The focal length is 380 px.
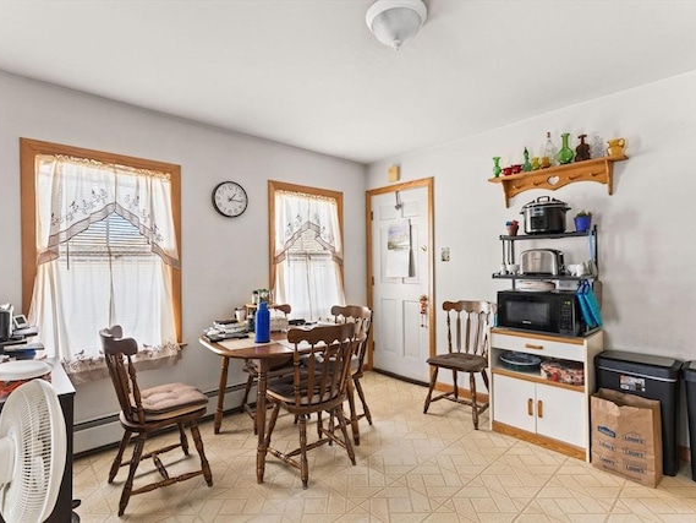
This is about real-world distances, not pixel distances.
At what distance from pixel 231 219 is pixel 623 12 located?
3060 mm

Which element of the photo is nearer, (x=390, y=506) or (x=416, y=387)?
(x=390, y=506)

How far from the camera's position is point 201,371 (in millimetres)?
3276

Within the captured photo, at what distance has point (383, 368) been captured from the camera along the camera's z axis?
4571mm

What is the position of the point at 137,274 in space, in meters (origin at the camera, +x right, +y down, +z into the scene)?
(-1.63, 0.10, 2.97)

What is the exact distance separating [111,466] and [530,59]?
3627 mm

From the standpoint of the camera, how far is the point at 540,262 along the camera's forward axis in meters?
2.93

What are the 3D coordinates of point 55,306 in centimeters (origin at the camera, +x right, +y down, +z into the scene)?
(-196, 30, 259)

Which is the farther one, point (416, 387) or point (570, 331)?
point (416, 387)

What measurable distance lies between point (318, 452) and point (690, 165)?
318 centimetres

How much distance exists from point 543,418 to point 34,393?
2901 millimetres

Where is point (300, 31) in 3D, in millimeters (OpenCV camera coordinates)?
(-251, -1218, 2015)

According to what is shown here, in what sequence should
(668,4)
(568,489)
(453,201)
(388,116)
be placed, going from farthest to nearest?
1. (453,201)
2. (388,116)
3. (568,489)
4. (668,4)

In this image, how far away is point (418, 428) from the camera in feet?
9.96

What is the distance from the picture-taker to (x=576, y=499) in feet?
6.90

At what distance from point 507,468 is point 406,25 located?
8.72 feet

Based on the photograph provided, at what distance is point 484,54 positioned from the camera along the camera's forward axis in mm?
2239

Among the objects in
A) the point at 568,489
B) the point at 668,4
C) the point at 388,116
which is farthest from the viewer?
the point at 388,116

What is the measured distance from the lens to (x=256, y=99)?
2.85 metres

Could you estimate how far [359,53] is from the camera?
2.22 meters

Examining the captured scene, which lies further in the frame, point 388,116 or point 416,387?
point 416,387

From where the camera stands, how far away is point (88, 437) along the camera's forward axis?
270 cm

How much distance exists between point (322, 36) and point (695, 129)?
2.49 m
